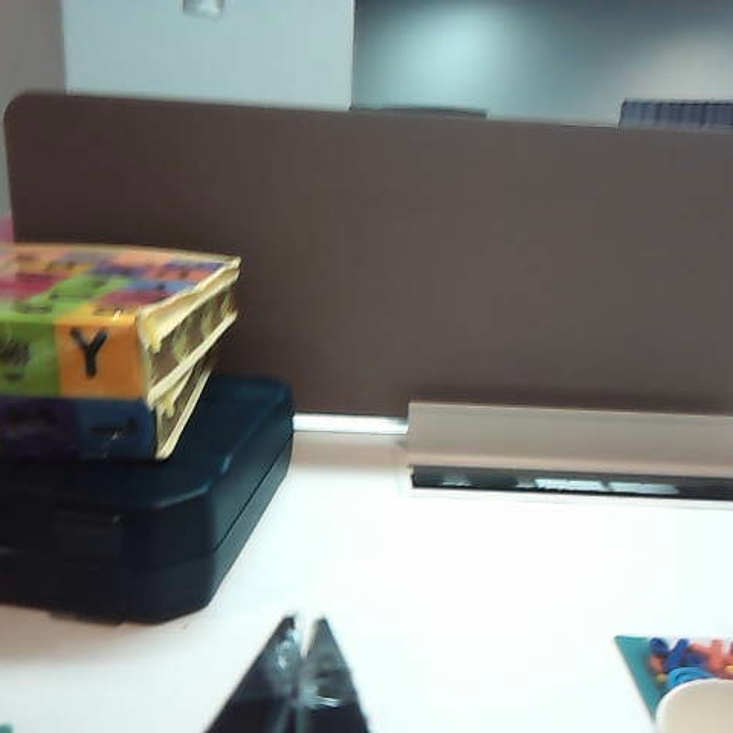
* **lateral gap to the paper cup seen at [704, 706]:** Right: 6.1 inches.
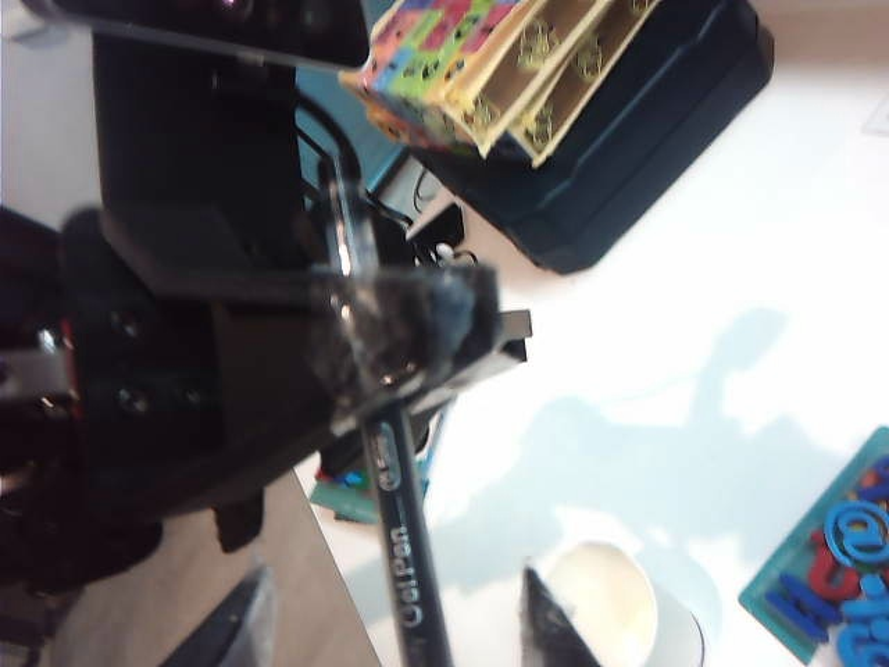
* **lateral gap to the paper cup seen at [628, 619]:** Right: 4.0 inches.
